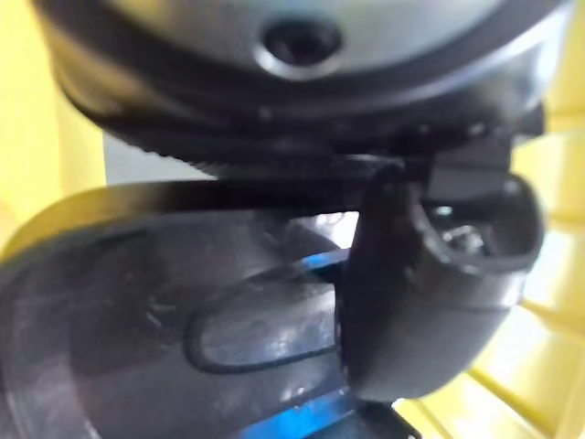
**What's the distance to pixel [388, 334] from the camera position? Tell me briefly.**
The camera is separated from pixel [388, 334] by 2.6 in.

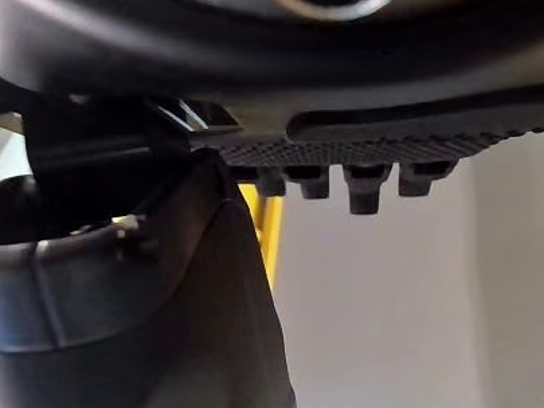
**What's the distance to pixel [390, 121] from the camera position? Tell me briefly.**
The camera is separated from pixel [390, 121] by 2.5 in.

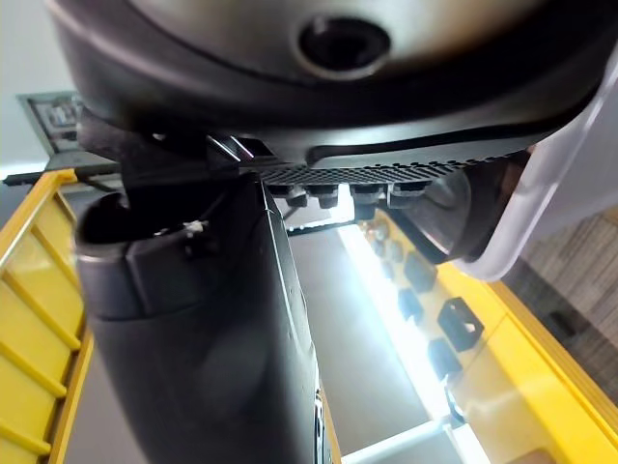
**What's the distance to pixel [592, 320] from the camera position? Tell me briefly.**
The camera is separated from pixel [592, 320] by 29.5 in.

